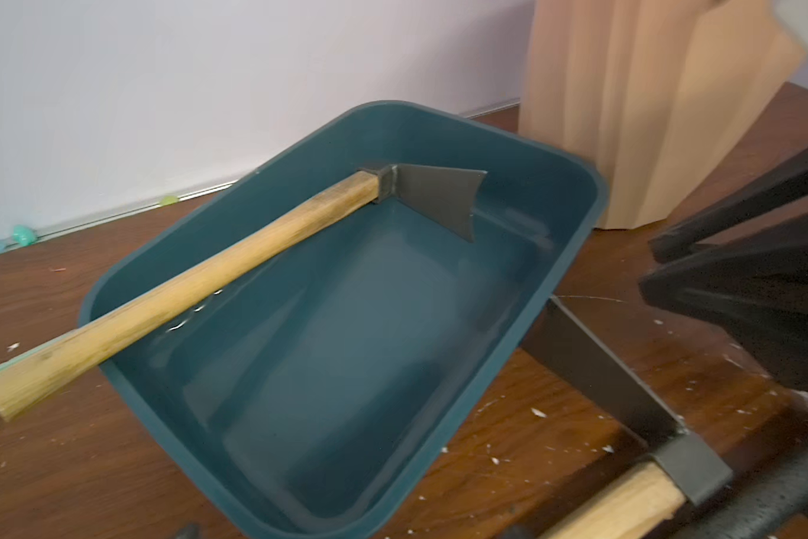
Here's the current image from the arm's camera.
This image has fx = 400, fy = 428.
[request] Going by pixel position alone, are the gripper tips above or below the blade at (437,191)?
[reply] below
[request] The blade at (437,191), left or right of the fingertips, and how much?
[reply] right: 8.7 centimetres
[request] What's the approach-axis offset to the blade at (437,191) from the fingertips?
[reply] 31.9 centimetres
